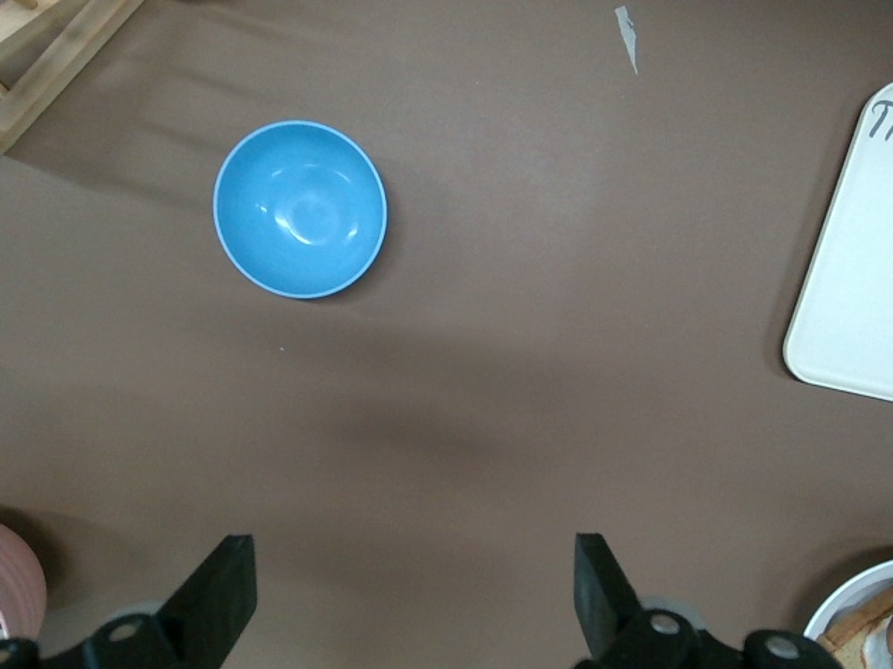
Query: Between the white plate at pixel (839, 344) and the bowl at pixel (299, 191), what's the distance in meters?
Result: 0.494 m
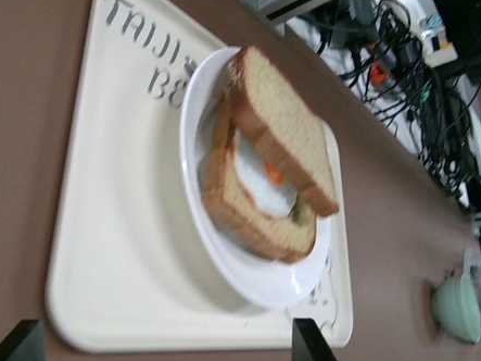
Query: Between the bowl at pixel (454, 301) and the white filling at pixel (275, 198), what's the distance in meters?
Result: 0.607 m
